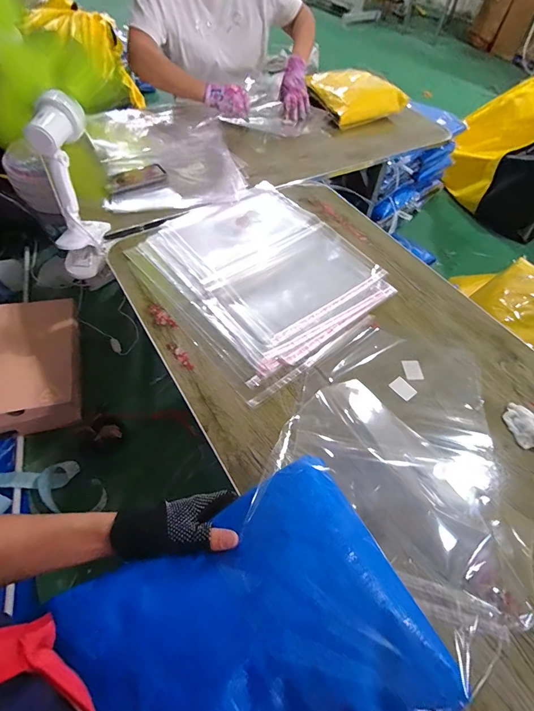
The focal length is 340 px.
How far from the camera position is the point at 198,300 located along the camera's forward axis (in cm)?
65.5

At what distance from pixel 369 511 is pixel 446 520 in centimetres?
9.4

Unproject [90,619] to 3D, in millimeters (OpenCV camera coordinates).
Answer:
(-169, 252, 324)

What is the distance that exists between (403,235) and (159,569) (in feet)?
5.074

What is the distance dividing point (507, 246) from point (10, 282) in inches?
82.37

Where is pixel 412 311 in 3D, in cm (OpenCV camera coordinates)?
(28.4, -8.6, 66.5)

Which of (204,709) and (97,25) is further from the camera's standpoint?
(97,25)

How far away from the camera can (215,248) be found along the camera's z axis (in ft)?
2.407

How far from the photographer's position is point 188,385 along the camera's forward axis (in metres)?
0.554

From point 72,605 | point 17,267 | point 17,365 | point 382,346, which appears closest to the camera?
point 72,605

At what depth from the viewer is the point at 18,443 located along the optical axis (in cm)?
94.8

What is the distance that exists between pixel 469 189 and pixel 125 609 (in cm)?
203.5

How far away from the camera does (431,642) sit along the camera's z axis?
0.291 m

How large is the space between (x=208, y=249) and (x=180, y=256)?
6.2cm

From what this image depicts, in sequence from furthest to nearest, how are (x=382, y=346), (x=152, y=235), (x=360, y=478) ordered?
(x=152, y=235)
(x=382, y=346)
(x=360, y=478)

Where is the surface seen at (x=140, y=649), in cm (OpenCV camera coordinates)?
(-11.3, 26.0, 30.1)

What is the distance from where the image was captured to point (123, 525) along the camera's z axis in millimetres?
874

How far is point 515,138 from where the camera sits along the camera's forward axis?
5.335 feet

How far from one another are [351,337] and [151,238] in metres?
0.481

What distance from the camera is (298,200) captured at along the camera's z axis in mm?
876

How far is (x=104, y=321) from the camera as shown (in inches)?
48.63

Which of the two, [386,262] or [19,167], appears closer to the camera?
[386,262]

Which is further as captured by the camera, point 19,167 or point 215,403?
point 19,167
